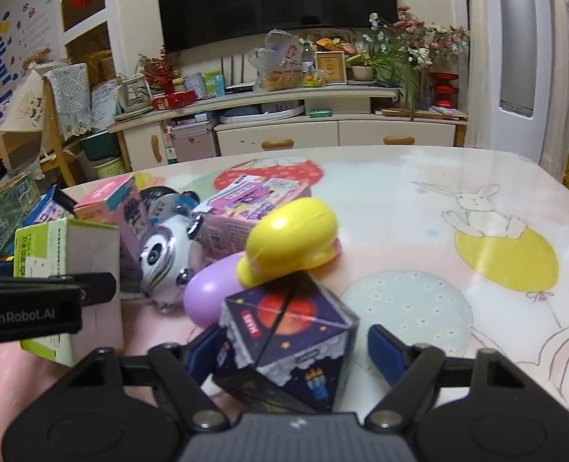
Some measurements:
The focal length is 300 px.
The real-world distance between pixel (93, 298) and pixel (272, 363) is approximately 11.2 cm.
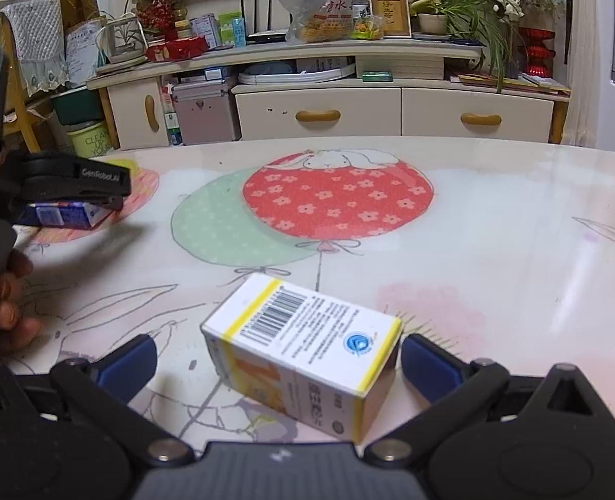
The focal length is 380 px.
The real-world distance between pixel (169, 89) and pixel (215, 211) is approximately 115.0 cm.
